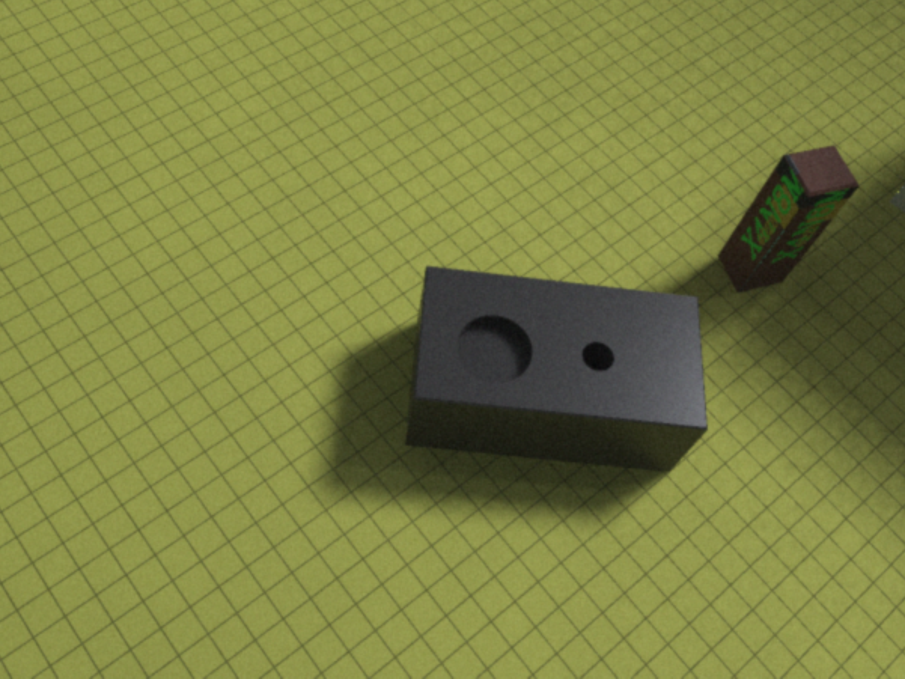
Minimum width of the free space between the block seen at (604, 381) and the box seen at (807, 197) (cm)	3.3
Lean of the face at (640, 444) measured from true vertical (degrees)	0
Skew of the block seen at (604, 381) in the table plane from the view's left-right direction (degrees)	4
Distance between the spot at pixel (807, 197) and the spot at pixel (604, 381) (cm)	7.5
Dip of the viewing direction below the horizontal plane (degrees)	61
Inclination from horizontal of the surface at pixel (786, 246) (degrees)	90
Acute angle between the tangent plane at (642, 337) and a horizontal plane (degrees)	0
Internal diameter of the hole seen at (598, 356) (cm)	0.8
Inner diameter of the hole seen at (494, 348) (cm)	2.0
